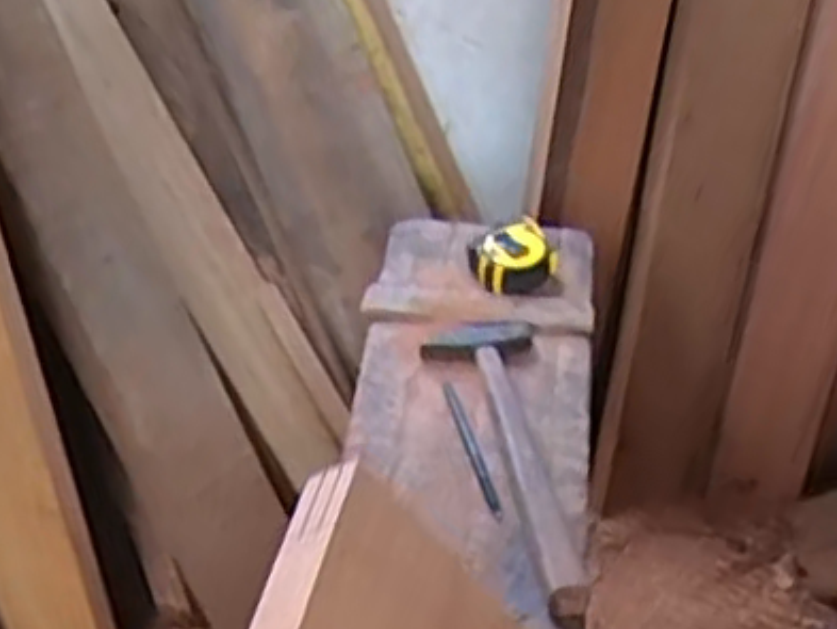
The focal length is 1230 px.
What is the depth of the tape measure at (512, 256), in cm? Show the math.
Edges: (468, 256), (557, 256)
Physical span ≈ 8.0 cm
Apparent span = 557 - 468 = 89 px
Depth = focal length × physical span / apparent span = 1230 × 8.0 / 89 = 110.6 cm
